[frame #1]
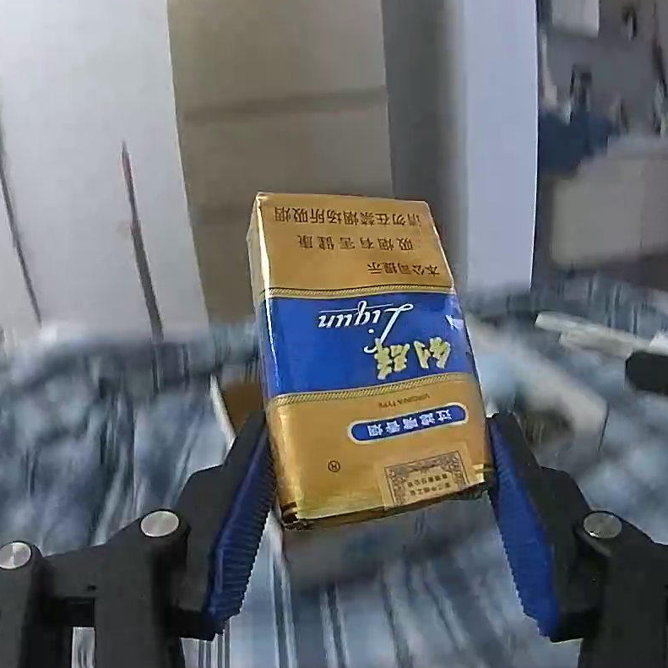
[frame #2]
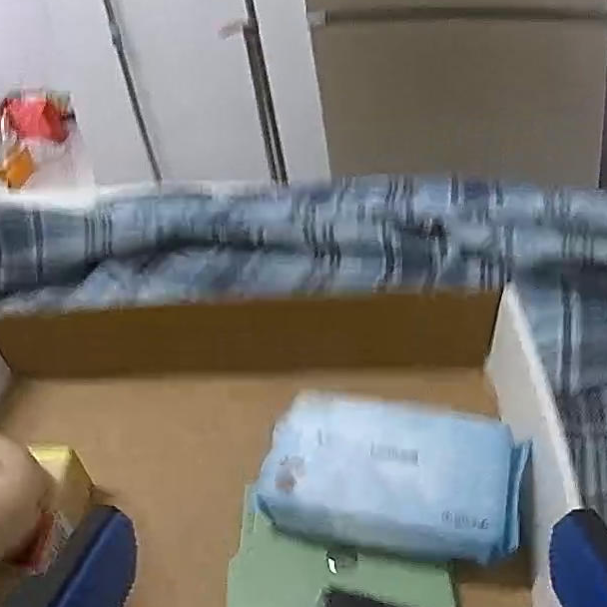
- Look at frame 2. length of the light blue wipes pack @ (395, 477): 0.08 m.
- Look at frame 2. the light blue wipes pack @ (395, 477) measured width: 0.05 m.
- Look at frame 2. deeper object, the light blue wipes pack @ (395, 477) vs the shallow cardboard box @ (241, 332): The shallow cardboard box.
